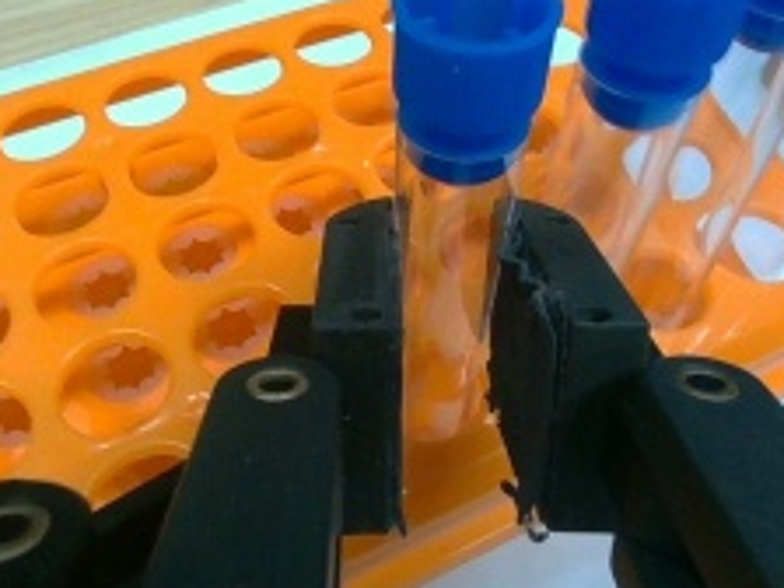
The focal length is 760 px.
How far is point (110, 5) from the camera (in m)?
0.31
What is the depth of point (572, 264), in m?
0.08
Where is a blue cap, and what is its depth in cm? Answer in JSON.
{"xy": [481, 5], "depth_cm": 6.6}
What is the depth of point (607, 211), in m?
0.09
